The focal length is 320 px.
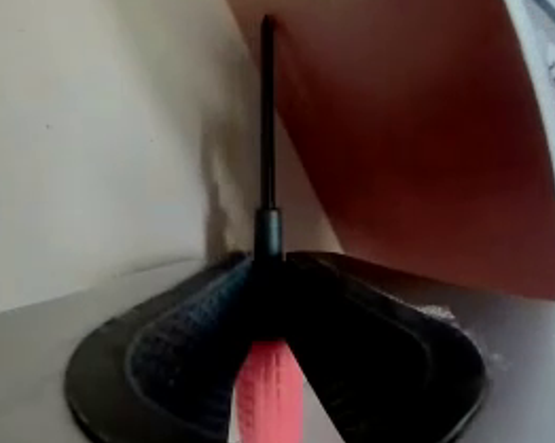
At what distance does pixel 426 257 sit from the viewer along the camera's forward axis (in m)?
0.116

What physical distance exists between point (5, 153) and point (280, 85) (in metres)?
0.099

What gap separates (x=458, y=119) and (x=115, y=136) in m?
0.102

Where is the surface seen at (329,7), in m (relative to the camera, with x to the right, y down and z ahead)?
(0.016, -0.061, 0.078)

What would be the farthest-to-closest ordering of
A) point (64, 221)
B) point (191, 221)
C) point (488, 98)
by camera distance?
point (191, 221) > point (64, 221) > point (488, 98)

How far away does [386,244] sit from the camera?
129mm

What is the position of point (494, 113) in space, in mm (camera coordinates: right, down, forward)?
(52, -22, 66)

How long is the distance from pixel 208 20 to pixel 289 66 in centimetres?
3.8

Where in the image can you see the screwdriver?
(270, 399)

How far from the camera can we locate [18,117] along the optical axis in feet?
0.257

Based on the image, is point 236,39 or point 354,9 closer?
point 354,9

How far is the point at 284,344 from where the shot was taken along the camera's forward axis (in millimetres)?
122

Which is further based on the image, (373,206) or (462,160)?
(373,206)

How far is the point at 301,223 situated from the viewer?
14.2 centimetres

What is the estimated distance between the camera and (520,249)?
84mm

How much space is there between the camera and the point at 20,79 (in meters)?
0.076

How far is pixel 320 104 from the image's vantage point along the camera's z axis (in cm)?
10.8

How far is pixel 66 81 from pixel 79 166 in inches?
1.10
